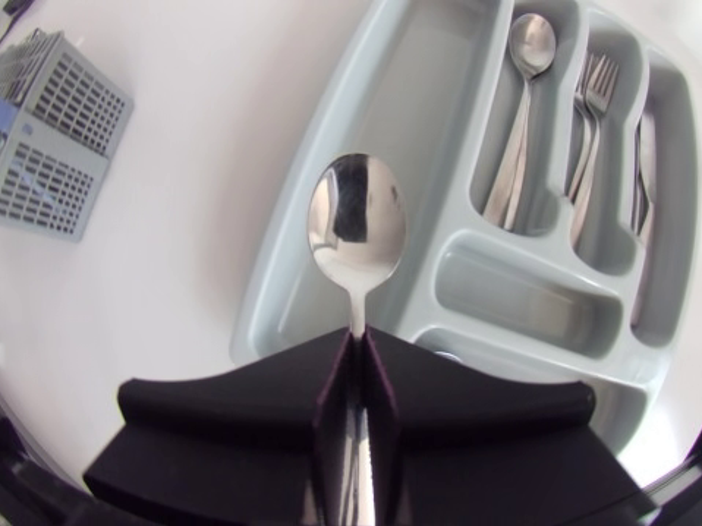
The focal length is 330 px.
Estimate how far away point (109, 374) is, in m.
0.207
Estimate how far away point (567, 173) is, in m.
0.207
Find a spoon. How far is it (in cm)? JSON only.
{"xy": [356, 232], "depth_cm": 9.6}
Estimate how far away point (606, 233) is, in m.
0.186
